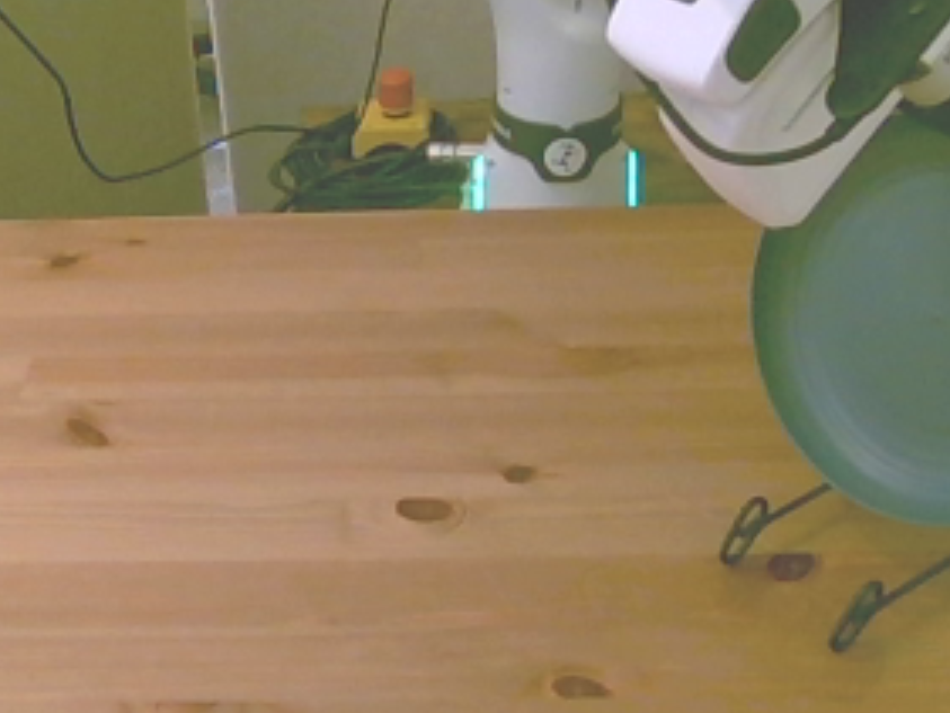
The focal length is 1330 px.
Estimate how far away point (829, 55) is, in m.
0.49
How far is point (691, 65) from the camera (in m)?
0.46
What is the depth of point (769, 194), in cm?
50.4
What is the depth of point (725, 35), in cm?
44.9
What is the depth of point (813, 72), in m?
0.49
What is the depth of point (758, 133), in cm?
49.0
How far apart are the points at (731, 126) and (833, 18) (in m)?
0.06
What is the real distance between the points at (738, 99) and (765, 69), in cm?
1.4
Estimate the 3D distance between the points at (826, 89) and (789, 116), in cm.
1.8
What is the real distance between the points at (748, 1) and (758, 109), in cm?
5.3
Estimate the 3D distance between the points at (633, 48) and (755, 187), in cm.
7.1
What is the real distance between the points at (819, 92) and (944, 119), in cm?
8.0
